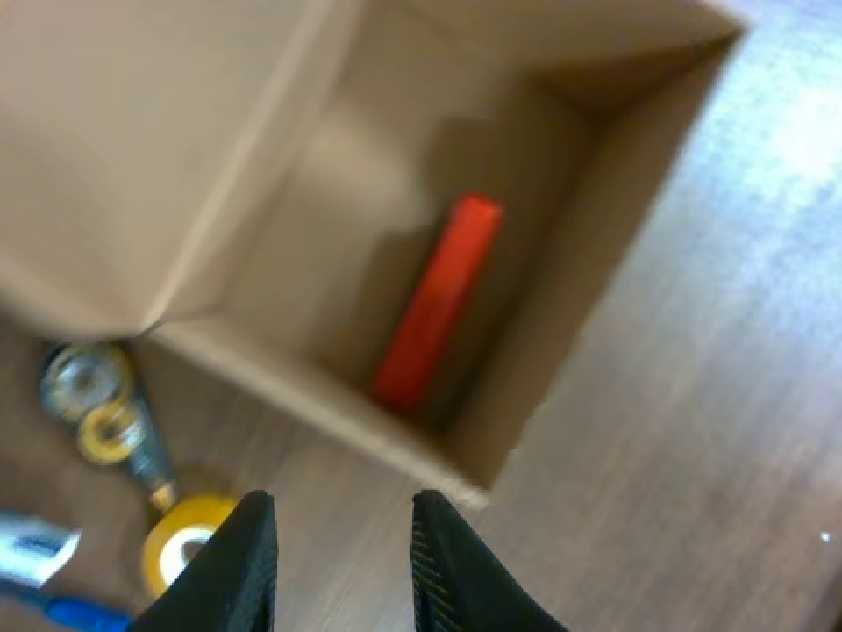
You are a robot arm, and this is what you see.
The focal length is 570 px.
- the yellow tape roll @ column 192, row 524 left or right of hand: Left.
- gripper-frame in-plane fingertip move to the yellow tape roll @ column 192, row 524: Left: 8 centimeters, then down: 14 centimeters.
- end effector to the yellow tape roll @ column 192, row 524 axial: 14 centimeters.
